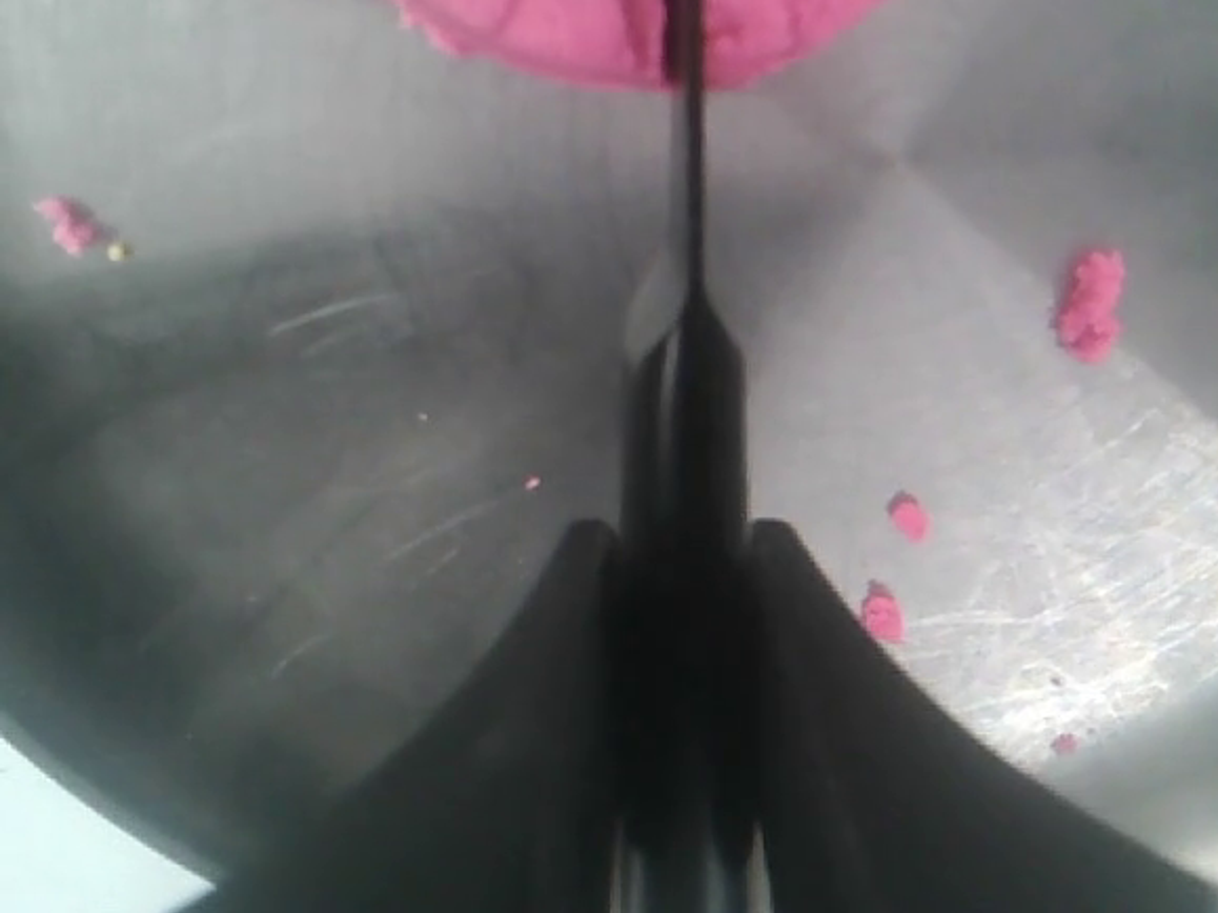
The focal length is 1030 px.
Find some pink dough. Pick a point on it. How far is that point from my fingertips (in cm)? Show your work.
Where the fingertips would meet: at (683, 676), depth ≈ 12.0 cm
Pink dough: at (1086, 322), depth ≈ 13.8 cm
Ahead = object depth − fingertip depth = 13.8 − 12.0 = 1.8 cm
Right of the fingertips ≈ 5.4 cm
Down from the fingertips ≈ -4.2 cm
Total distance = √(ahead² + right² + down²) = √(1.8² + 5.4² + (-4.2)²) = 7.1 cm
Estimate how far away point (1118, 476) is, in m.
0.15
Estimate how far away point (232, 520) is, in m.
0.13
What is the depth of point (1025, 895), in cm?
6.1
